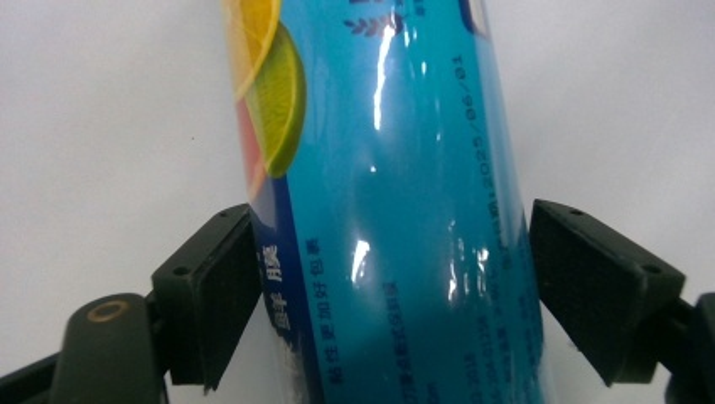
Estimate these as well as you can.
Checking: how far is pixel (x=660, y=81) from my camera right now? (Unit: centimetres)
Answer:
The depth is 11.8 centimetres.
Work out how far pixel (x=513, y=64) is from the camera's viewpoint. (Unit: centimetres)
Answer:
Roughly 11.7 centimetres from the viewpoint.
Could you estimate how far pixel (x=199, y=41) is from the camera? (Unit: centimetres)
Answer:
The depth is 11.6 centimetres.
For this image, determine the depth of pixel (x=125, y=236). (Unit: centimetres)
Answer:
11.4 centimetres or so.
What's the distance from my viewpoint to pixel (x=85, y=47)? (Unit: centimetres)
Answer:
Its depth is about 11.5 centimetres.
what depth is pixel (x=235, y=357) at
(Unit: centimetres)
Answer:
That's 11.5 centimetres.
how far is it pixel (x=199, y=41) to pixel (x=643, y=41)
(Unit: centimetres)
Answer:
Around 14.3 centimetres.
